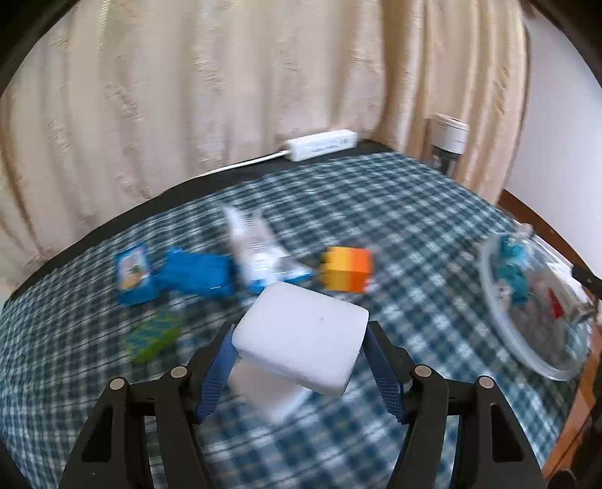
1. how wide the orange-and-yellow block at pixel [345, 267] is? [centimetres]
4.7cm
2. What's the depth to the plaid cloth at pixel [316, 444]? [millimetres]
133mm
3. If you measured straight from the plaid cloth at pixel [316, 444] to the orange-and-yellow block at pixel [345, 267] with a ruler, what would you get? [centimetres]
15.4cm
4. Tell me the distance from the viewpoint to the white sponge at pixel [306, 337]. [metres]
0.103m
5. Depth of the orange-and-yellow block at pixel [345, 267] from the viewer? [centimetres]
21.1cm
